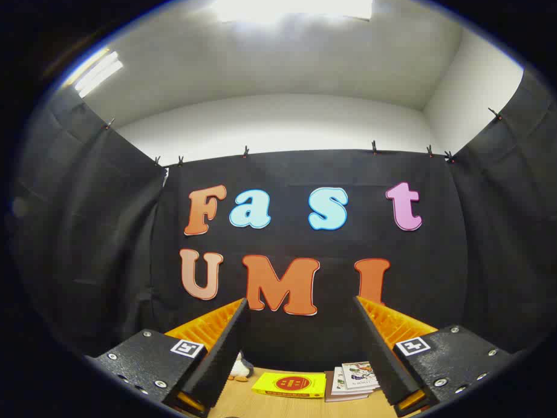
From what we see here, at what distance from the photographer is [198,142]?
203.6 cm

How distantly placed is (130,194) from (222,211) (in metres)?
0.709

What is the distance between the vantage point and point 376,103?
212.4 centimetres

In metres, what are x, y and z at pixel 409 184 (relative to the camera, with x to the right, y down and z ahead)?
(0.738, -0.171, 0.949)

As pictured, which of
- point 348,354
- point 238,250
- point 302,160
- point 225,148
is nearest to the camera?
point 348,354

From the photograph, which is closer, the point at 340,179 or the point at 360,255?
the point at 360,255

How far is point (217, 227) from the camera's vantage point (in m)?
1.089

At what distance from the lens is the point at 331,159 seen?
1.134 metres

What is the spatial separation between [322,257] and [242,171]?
0.781 m

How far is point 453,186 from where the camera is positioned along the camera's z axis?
34.54 inches

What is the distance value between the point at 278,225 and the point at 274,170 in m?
0.404

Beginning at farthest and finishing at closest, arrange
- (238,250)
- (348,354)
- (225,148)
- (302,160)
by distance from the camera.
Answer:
(225,148), (302,160), (238,250), (348,354)

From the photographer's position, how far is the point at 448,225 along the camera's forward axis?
2.588 feet

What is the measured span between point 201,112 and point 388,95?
2622 millimetres

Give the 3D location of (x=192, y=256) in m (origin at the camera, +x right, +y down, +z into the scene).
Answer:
(-0.511, 0.309, 1.052)

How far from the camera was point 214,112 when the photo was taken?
2253mm

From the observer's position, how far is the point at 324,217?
3.153ft

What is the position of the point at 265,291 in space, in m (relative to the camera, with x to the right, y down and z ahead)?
(-0.070, 0.440, 0.851)

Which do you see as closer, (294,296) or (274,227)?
(294,296)

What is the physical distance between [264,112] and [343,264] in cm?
214.3

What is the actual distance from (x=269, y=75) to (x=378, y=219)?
7.893ft

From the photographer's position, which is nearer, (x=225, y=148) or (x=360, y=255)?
(x=360, y=255)

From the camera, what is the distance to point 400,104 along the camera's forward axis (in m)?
2.117
